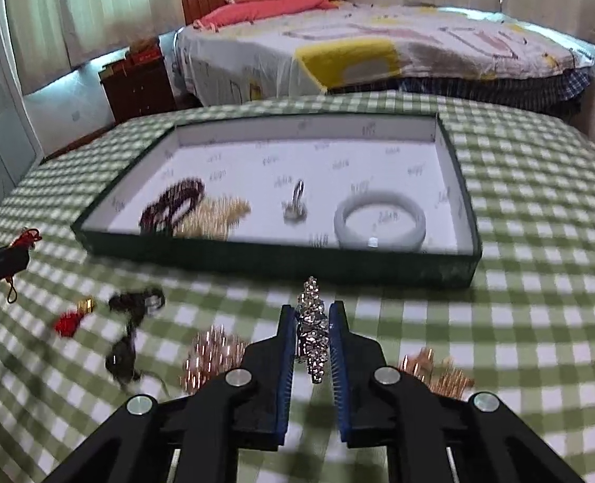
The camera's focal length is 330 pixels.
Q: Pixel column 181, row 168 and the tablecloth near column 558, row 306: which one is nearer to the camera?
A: the tablecloth near column 558, row 306
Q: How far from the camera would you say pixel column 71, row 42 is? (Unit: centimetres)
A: 150.0 cm
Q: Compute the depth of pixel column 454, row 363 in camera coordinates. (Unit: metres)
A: 0.152 m
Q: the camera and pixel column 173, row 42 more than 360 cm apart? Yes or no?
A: no
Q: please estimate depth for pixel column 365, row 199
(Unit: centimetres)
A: 25.4 cm
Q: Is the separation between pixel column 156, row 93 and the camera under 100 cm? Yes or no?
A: no
